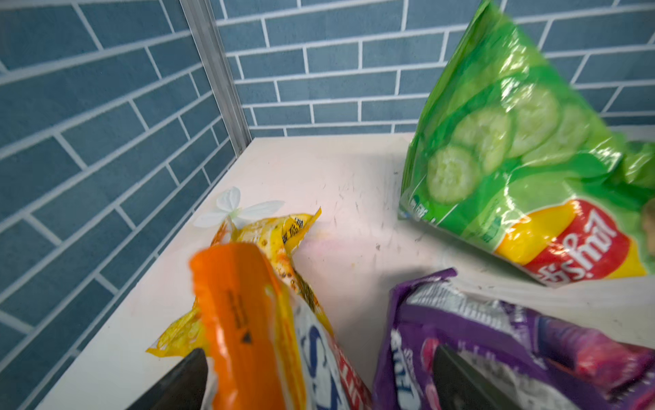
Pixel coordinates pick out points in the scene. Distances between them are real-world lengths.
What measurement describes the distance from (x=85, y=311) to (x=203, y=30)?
0.398 m

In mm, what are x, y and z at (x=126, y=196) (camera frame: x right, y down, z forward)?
(-251, -29, 297)

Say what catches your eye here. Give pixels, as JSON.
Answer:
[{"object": "orange pack", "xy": [241, 319]}]

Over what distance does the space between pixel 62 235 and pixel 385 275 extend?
1.076ft

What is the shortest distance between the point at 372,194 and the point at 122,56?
348 mm

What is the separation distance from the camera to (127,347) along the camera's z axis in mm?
192

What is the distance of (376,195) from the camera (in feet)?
0.926

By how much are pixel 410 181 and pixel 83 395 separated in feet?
0.984

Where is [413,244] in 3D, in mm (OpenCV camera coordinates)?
(91, 23, 224)

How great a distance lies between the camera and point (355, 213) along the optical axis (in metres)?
0.264

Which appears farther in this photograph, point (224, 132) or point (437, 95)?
point (224, 132)

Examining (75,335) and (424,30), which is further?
(424,30)

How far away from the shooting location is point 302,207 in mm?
284

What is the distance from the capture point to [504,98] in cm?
13.9

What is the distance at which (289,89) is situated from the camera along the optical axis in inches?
16.09

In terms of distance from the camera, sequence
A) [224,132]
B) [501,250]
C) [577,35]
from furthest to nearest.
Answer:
[224,132], [577,35], [501,250]

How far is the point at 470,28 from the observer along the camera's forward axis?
0.143 meters

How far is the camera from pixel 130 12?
11.37 inches
